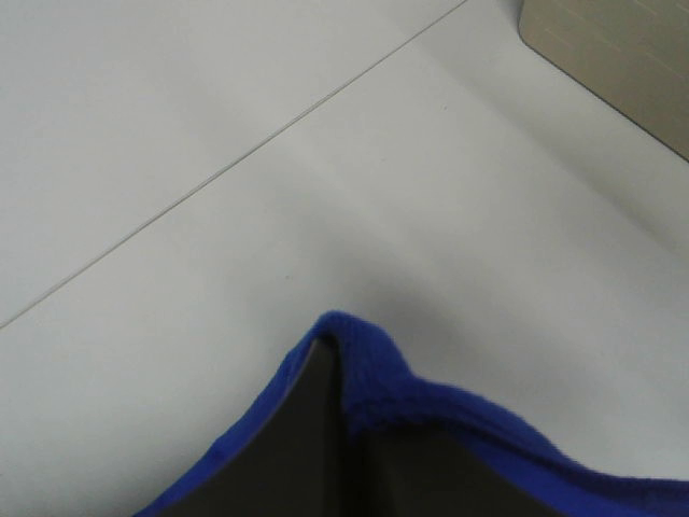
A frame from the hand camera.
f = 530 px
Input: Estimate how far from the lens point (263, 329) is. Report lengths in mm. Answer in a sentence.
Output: From the viewpoint of this photo, point (263, 329) is 461 mm away.
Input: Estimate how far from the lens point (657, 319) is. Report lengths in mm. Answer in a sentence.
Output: From the viewpoint of this photo, point (657, 319) is 453 mm away.
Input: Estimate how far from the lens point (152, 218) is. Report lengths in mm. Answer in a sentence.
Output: From the viewpoint of this photo, point (152, 218) is 503 mm away.
